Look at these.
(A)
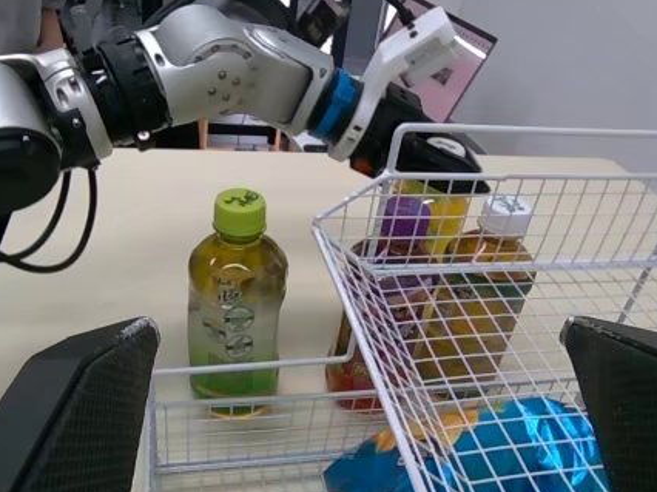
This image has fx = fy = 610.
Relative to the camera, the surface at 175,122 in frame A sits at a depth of 14.9 in.
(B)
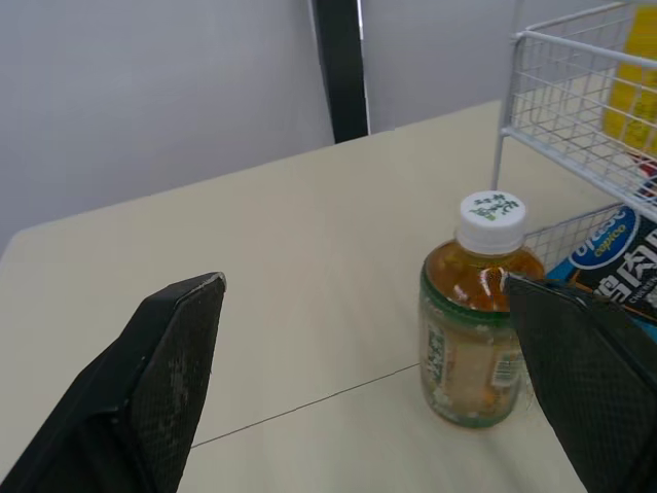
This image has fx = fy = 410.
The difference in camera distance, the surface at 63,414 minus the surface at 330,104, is -25.3 in.
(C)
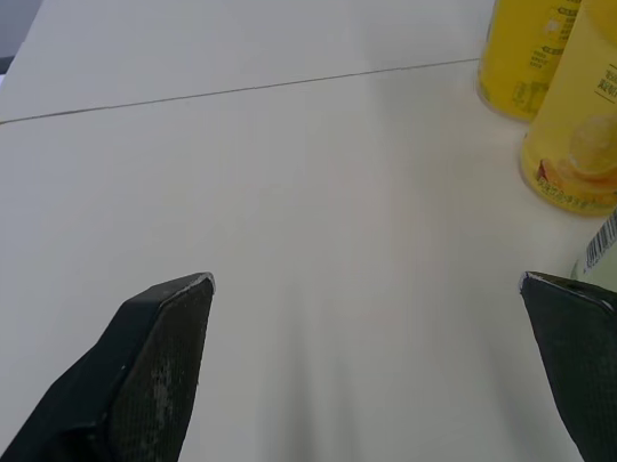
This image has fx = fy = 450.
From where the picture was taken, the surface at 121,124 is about 11.5 in away.
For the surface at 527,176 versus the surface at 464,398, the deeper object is the surface at 527,176.
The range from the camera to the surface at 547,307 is 3.5 in.
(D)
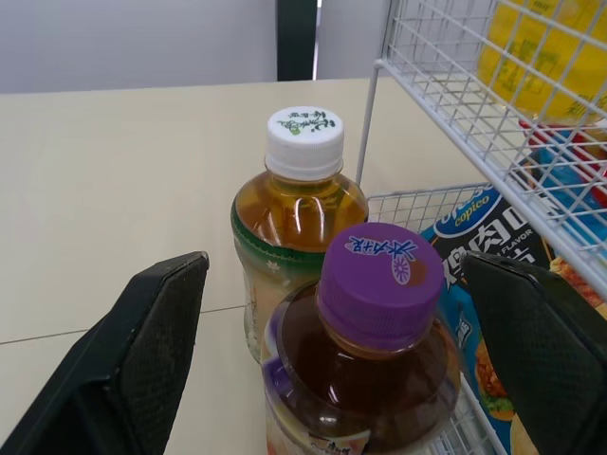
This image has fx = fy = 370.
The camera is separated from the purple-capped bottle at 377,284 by 3.1 in.
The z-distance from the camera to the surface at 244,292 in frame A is 14.5 in.
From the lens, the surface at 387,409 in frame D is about 3.6 in away.
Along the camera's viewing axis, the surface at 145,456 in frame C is 2.6 in out.
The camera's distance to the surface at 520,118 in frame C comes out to 9.8 in.
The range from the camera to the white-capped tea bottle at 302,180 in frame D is 5.6 in.
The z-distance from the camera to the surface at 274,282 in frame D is 6.3 in.
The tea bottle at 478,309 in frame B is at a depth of 7.5 in.
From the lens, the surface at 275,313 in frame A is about 15.3 in away.
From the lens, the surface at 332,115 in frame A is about 15.9 in away.
